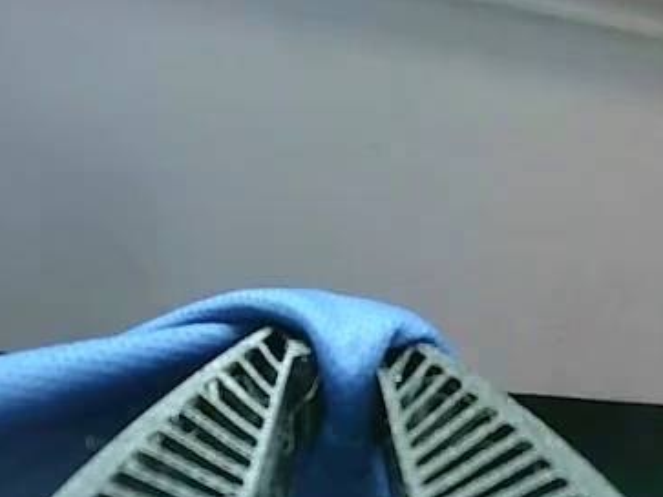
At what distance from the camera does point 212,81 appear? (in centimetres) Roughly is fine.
32cm.
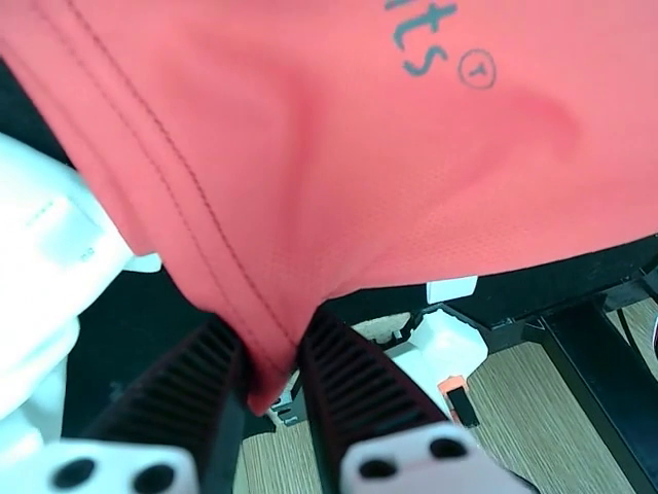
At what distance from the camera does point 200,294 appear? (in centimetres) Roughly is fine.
11cm.
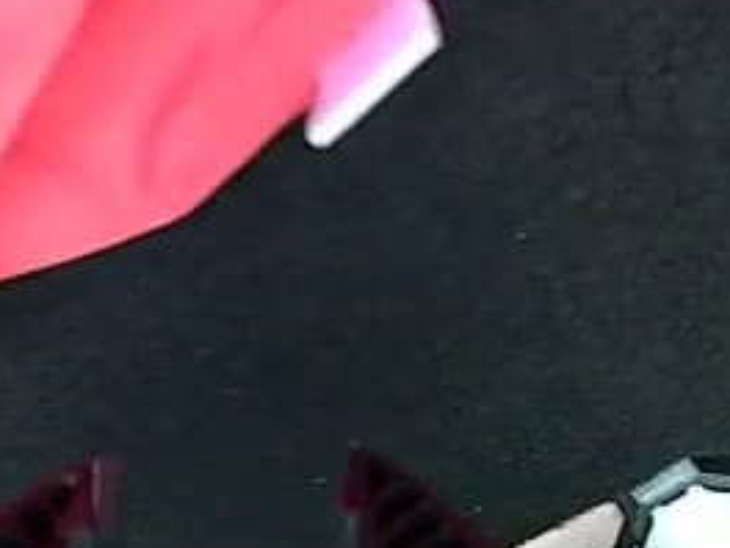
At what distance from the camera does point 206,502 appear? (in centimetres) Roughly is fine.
20cm.
